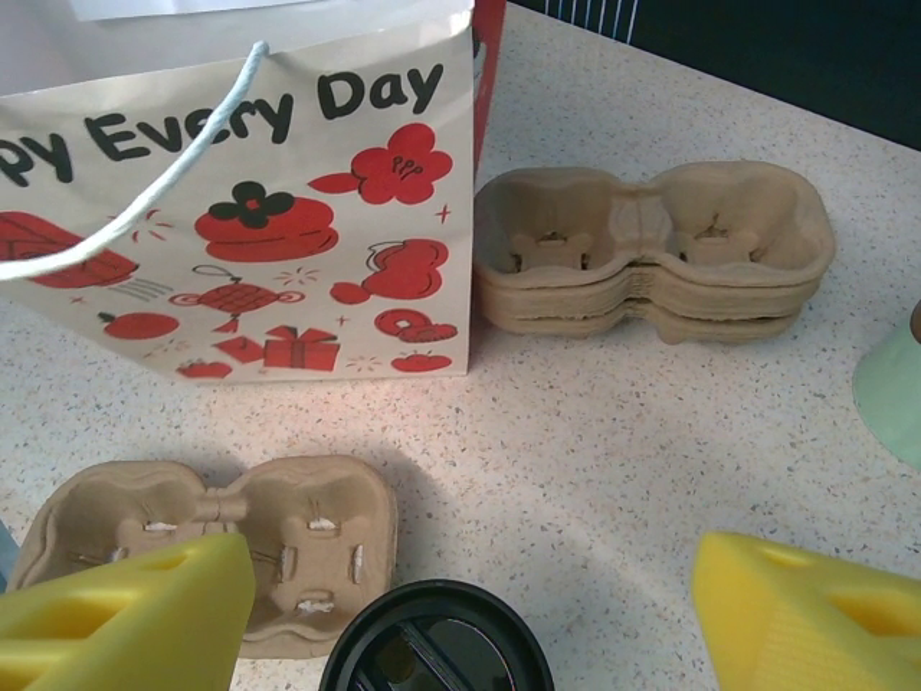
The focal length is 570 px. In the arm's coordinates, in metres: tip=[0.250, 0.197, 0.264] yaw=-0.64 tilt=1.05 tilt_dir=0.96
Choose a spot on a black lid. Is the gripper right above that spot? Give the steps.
Black lid: pixel (436, 634)
Where the gripper would land: (491, 649)
Error right in the image: about -0.021 m
Error up in the image: about 0.006 m
Image right, in the arm's axes = (cos(yaw), sin(yaw)) = (cos(-0.64), sin(-0.64)) = (0.802, -0.597)
Image up, in the arm's axes = (-sin(yaw), cos(yaw)) = (0.597, 0.802)
Move = error right * image right + error up * image up = -0.021 * (0.802, -0.597) + 0.006 * (0.597, 0.802) = (-0.013, 0.017) m
Goal = tip + move = (0.250, 0.197) + (-0.013, 0.017) = (0.237, 0.214) m
Distance to move = sqrt((-0.013)^2 + 0.017^2) = 0.021 m
Lined up (within 0.02 m)? 0.021 >= 0.02, so no
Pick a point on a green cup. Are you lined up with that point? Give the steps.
Green cup: pixel (887, 375)
Where the gripper would land: (491, 649)
Error right in the image: about 0.243 m
Error up in the image: about 0.154 m
Image right, in the arm's axes = (cos(yaw), sin(yaw)) = (cos(-0.64), sin(-0.64)) = (0.802, -0.597)
Image up, in the arm's axes = (-sin(yaw), cos(yaw)) = (0.597, 0.802)
Move = error right * image right + error up * image up = 0.243 * (0.802, -0.597) + 0.154 * (0.597, 0.802) = (0.287, -0.022) m
Goal = tip + move = (0.250, 0.197) + (0.287, -0.022) = (0.537, 0.175) m
Distance to move = sqrt(0.287^2 + (-0.022)^2) = 0.288 m
Lined up (within 0.02 m)? 0.288 >= 0.02, so no
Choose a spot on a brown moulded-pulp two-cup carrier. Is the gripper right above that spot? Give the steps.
Brown moulded-pulp two-cup carrier: pixel (711, 251)
Where the gripper would land: (491, 649)
Error right in the image: about 0.152 m
Error up in the image: about 0.241 m
Image right, in the arm's axes = (cos(yaw), sin(yaw)) = (cos(-0.64), sin(-0.64)) = (0.802, -0.597)
Image up, in the arm's axes = (-sin(yaw), cos(yaw)) = (0.597, 0.802)
Move = error right * image right + error up * image up = 0.152 * (0.802, -0.597) + 0.241 * (0.597, 0.802) = (0.266, 0.103) m
Goal = tip + move = (0.250, 0.197) + (0.266, 0.103) = (0.516, 0.300) m
Distance to move = sqrt(0.266^2 + 0.103^2) = 0.285 m
Lined up (within 0.02 m)? 0.285 >= 0.02, so no
